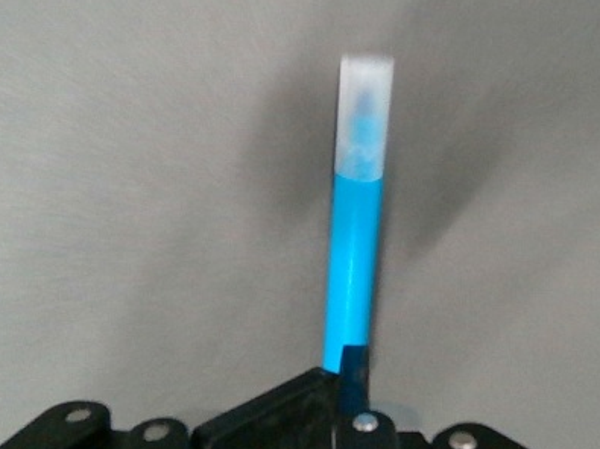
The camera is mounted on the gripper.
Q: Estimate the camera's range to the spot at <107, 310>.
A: 20.8 cm
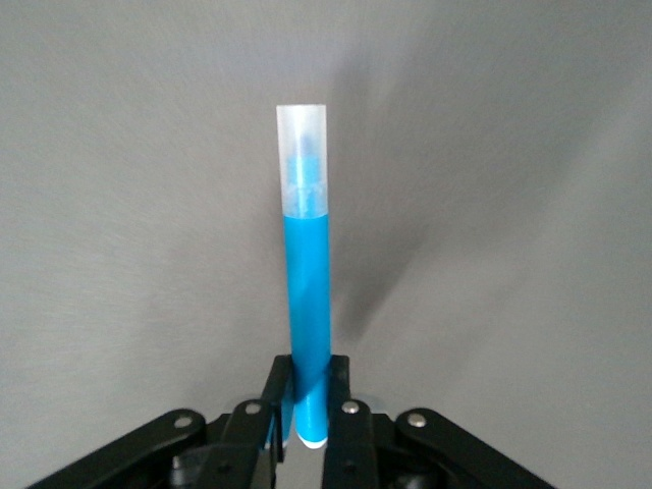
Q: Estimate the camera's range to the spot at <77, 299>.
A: 18.3 cm
